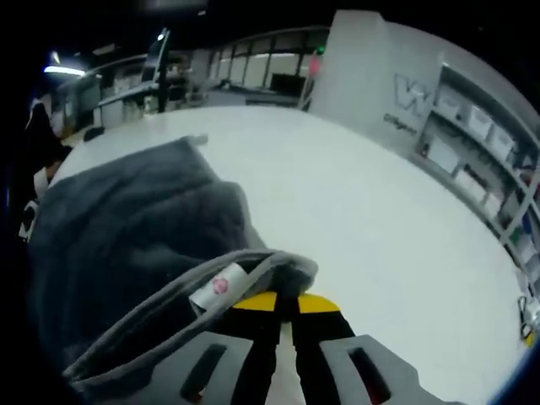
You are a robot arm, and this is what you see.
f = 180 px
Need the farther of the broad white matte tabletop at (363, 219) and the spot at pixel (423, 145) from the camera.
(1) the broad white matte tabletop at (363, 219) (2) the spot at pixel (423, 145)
(2) the spot at pixel (423, 145)
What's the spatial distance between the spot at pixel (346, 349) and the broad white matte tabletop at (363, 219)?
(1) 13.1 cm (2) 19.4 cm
(2) 19.4 cm
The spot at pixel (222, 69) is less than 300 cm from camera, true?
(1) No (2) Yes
(1) No
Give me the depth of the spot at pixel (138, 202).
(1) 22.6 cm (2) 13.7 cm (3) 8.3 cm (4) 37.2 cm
(2) 13.7 cm
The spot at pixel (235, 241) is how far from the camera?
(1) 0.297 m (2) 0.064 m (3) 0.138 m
(3) 0.138 m
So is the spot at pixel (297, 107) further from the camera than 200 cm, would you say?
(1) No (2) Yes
(2) Yes
